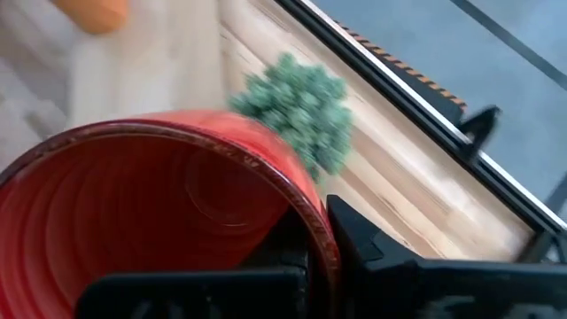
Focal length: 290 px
**Question:** So how much further back is pixel (322, 102) than pixel (178, 132), then?
**Answer:** about 227 mm

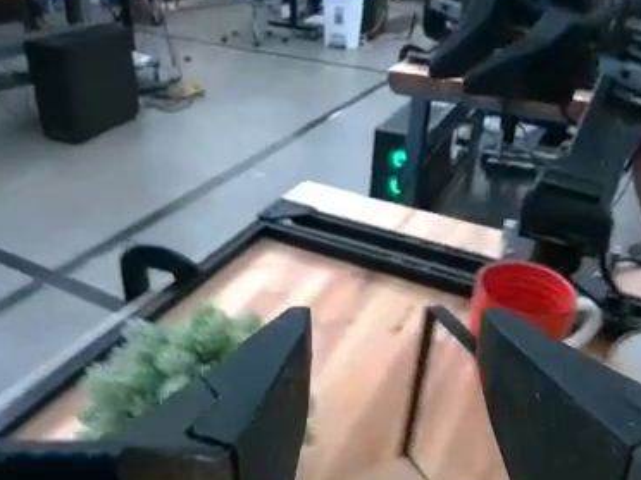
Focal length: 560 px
**Question:** So how much further back is pixel (347, 2) than pixel (93, 227), then?
**Answer:** about 3247 mm

